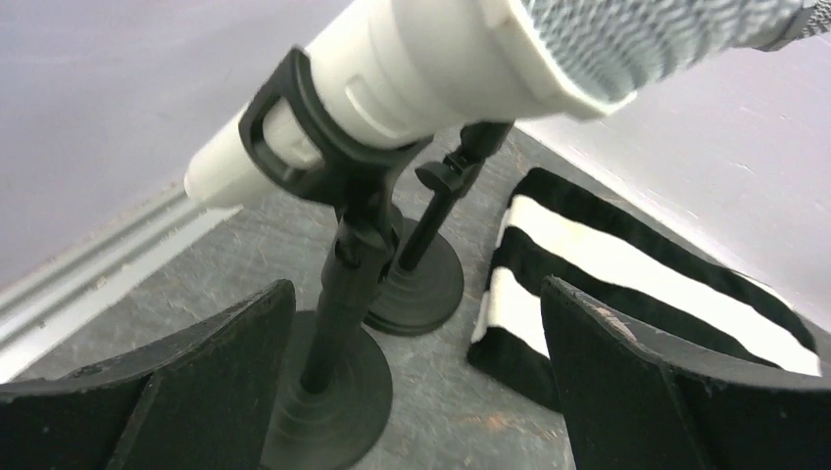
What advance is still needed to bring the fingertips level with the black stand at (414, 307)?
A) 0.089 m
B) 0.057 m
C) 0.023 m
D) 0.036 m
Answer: A) 0.089 m
